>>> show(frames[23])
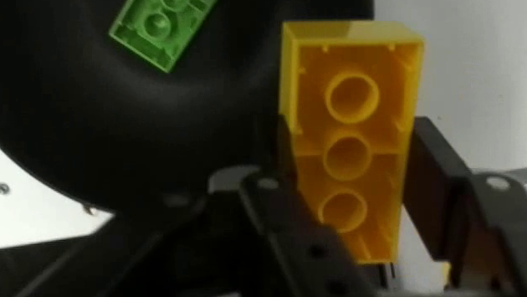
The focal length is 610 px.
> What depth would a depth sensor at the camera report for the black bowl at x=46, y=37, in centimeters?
28.2 centimetres
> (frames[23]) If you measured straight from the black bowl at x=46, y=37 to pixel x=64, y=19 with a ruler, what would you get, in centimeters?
1.3 centimetres
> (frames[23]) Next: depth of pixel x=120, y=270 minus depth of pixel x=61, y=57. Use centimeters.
-18.9 centimetres
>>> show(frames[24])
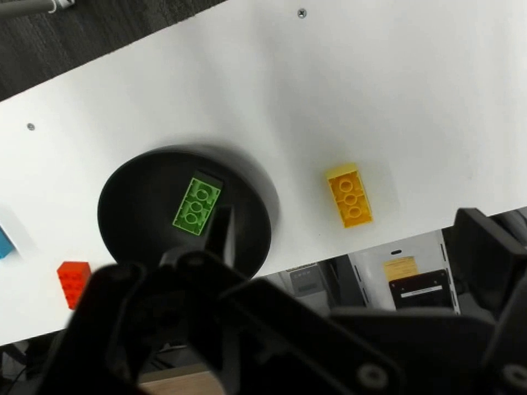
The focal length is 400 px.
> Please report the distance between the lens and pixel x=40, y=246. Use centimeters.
49.9 centimetres
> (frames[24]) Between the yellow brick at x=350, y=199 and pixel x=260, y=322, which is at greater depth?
the yellow brick at x=350, y=199
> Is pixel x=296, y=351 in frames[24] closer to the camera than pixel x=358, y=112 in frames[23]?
yes
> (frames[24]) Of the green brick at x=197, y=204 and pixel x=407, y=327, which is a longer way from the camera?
the green brick at x=197, y=204
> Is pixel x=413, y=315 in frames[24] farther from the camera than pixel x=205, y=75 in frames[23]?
no
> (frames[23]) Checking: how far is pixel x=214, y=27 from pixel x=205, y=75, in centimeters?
2.5 centimetres
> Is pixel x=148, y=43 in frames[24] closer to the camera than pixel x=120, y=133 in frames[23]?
no
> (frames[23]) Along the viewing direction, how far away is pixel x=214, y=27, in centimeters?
28.9 centimetres
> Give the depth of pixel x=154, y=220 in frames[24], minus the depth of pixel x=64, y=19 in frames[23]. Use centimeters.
16.6 centimetres
